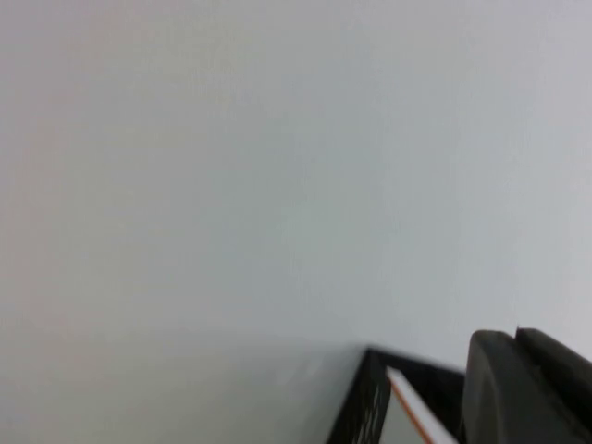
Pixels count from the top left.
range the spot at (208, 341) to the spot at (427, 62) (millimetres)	356
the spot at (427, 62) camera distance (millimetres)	548
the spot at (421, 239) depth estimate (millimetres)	578
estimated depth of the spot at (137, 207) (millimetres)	555
